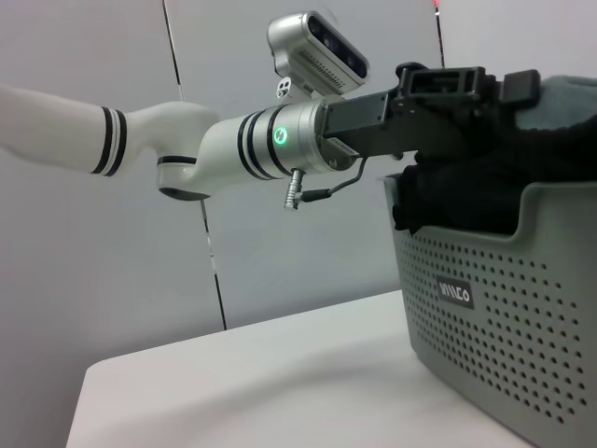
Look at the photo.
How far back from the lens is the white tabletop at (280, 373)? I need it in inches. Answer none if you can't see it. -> 25.1
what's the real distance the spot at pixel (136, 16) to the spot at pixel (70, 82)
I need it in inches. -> 4.9
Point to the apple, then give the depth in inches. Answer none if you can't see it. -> none
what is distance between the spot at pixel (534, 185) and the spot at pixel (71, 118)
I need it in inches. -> 14.0
